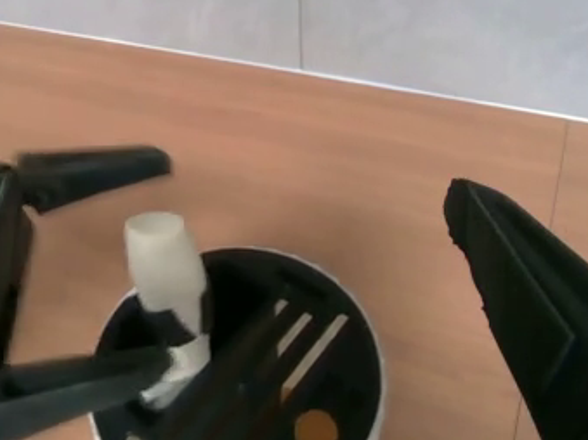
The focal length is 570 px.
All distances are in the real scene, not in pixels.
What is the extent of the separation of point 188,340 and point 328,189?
39.1cm

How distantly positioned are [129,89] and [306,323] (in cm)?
56.2

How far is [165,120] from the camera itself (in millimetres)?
724

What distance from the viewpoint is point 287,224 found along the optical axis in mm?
616

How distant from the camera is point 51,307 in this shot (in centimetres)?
54.8

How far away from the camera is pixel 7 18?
84.3cm

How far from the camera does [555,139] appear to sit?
64.5 cm

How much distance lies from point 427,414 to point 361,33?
1.351ft

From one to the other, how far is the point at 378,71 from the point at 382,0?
0.091 m

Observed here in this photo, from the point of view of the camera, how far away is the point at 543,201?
61.7 centimetres

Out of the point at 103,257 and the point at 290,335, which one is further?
the point at 103,257

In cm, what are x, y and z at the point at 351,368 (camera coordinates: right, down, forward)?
(2.7, 7.4, 29.4)

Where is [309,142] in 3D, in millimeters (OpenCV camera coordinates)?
(16, -91, 680)

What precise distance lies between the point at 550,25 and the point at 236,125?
1.132 feet

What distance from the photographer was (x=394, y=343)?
51.6 centimetres

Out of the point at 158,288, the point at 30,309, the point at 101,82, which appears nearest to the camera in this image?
the point at 158,288

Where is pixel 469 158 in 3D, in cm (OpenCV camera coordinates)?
(18.3, -6.6, 64.3)

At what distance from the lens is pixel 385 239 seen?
594 mm

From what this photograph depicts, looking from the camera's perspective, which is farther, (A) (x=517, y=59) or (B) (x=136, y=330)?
(A) (x=517, y=59)

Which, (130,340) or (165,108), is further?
(165,108)

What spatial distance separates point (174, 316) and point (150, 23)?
595mm

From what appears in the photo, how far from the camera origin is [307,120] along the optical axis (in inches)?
27.38

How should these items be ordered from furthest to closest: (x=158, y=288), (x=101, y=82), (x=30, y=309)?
(x=101, y=82), (x=30, y=309), (x=158, y=288)
